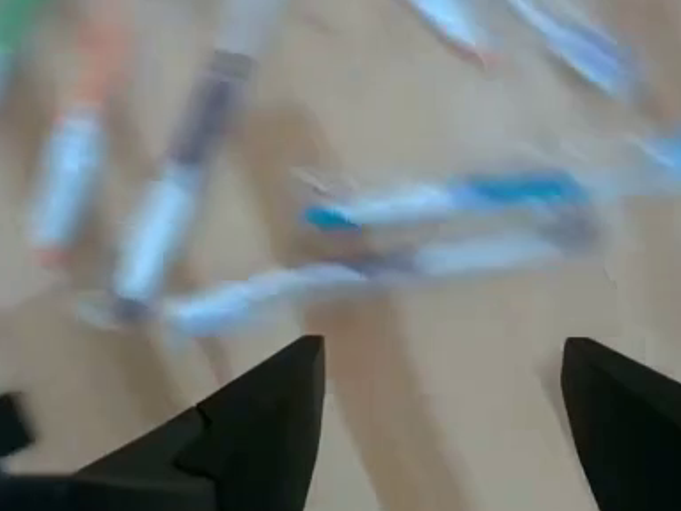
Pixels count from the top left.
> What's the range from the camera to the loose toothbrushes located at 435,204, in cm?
25.0 cm.
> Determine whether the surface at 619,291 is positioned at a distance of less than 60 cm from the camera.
Yes.
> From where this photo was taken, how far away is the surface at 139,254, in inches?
9.8 in.
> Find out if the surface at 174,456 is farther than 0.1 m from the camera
No.
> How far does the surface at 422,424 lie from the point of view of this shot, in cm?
25.4 cm.
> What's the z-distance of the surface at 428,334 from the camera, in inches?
10.0 in.
